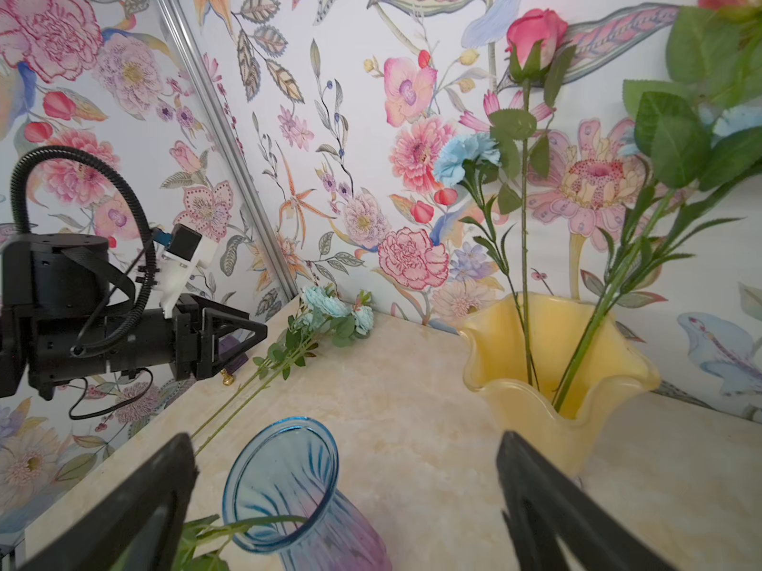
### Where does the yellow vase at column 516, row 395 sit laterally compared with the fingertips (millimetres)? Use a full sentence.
To be in line with the yellow vase at column 516, row 395, the fingertips should slide 140 mm to the right.

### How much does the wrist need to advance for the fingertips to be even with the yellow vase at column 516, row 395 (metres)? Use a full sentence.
Along the tool axis, the yellow vase at column 516, row 395 sits beyond the tool tip by 0.131 m.

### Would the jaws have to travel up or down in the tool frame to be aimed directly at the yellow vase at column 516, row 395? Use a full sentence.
To aim directly at the yellow vase at column 516, row 395, the end effector must shift, in its own frame, down.

